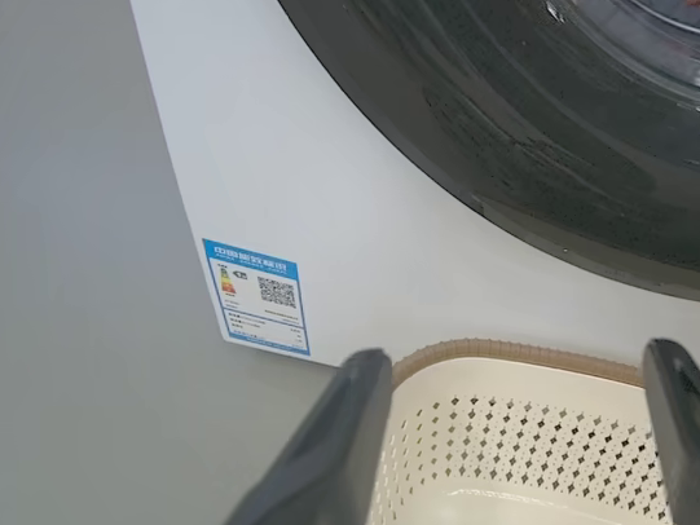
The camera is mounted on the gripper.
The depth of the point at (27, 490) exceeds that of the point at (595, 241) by 21 cm.
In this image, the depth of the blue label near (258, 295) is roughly 49 cm.
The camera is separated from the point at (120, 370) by 56 cm.
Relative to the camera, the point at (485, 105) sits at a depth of 27 cm.
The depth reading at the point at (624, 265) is 29 cm.
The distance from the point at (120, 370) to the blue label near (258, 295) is 14 cm.
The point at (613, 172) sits 27 cm from the camera.
